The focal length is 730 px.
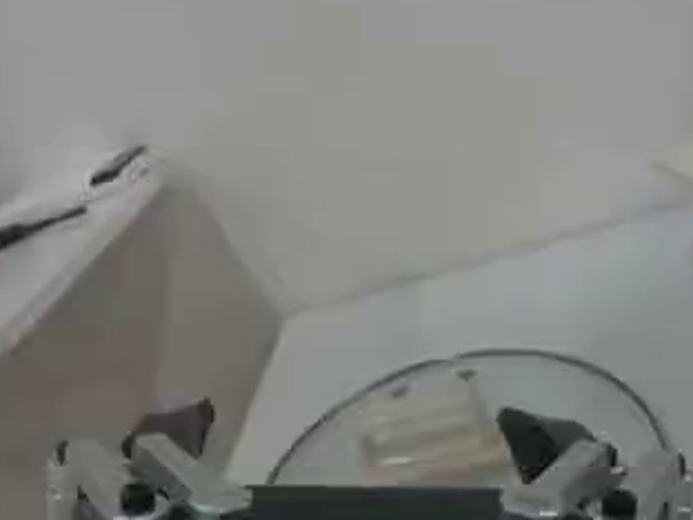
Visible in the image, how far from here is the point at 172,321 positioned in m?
0.865

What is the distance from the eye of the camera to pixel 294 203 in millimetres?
780

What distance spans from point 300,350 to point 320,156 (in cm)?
19.8

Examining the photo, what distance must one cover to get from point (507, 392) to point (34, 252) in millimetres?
417

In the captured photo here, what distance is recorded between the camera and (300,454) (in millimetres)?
595

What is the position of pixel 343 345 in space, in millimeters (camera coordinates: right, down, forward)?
(-4, 83, 723)

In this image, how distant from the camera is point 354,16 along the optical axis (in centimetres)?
68.9

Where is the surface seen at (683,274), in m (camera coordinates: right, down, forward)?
(0.276, 0.011, 0.611)

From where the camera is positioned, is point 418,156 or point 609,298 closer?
point 609,298

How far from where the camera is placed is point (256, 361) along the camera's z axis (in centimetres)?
86.8

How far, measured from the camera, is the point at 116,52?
0.740 m

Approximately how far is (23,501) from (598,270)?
83.4cm

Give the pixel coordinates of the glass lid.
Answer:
(349, 438)

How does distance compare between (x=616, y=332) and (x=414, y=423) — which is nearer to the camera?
(x=414, y=423)

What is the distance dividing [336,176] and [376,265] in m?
0.107

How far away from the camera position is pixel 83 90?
0.761 metres

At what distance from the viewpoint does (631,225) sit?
2.325 ft

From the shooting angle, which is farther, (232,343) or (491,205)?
(232,343)
